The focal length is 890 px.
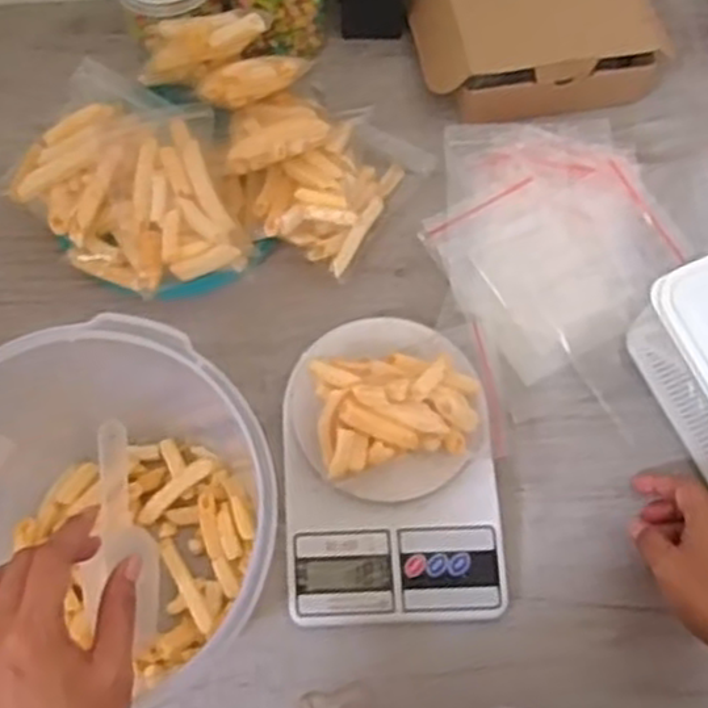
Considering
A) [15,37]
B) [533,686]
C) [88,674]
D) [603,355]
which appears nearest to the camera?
[88,674]

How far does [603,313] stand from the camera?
28.47 inches

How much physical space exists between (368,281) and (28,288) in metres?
0.285

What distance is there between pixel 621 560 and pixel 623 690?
0.086 meters

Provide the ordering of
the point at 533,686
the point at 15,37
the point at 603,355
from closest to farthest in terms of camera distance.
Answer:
the point at 533,686 < the point at 603,355 < the point at 15,37

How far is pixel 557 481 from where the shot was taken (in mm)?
686

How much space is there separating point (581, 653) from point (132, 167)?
0.481m

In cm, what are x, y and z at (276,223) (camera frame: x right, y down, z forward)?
(-6.0, -10.1, 68.0)

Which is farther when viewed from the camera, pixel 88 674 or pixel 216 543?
pixel 216 543

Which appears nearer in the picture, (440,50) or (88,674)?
(88,674)

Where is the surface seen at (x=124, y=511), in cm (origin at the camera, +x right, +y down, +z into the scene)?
(-16.5, 11.1, 63.9)

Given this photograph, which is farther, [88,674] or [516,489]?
[516,489]

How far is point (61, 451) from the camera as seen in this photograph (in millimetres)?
684

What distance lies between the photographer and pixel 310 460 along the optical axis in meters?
0.650

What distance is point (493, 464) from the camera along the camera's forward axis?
0.664 m

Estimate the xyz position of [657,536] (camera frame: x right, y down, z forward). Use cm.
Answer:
(20.1, 12.0, 62.3)

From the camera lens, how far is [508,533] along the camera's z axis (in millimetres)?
671

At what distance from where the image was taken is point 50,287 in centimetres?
73.1

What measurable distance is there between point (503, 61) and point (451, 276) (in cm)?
18.6

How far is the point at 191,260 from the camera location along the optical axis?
2.209 ft

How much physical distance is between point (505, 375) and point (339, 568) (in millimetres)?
192

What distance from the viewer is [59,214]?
68.7 centimetres

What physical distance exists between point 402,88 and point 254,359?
0.299 metres
